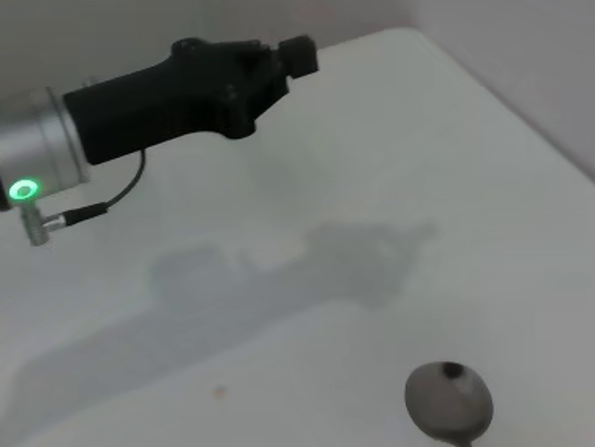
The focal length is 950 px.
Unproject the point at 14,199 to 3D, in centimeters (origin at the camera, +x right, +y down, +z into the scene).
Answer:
(-14.3, -1.2, 48.5)

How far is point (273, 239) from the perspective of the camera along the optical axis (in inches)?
27.36

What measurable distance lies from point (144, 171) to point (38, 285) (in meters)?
0.135

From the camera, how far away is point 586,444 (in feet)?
1.778

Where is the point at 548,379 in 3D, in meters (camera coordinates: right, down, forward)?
(0.149, 0.092, 0.577)

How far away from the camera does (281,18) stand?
123.3 cm

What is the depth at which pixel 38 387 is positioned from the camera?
61.6 centimetres

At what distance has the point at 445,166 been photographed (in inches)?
28.97

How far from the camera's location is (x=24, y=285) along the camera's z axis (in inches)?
27.10

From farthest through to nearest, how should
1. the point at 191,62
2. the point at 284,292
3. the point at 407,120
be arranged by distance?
1. the point at 407,120
2. the point at 284,292
3. the point at 191,62

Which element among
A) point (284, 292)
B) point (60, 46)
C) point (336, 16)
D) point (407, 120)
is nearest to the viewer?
point (284, 292)

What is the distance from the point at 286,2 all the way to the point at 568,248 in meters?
0.627

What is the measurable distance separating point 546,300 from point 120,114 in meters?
0.301

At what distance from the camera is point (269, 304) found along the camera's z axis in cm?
64.7

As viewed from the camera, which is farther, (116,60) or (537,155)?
(116,60)

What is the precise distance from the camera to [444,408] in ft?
1.866

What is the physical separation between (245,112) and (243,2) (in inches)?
34.86

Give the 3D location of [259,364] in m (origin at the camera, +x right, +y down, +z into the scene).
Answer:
(-0.024, 0.088, 0.609)

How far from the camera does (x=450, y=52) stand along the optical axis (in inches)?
32.51

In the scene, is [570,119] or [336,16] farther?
[336,16]

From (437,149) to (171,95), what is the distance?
0.985 feet

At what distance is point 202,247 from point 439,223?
172mm

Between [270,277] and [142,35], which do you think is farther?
[142,35]
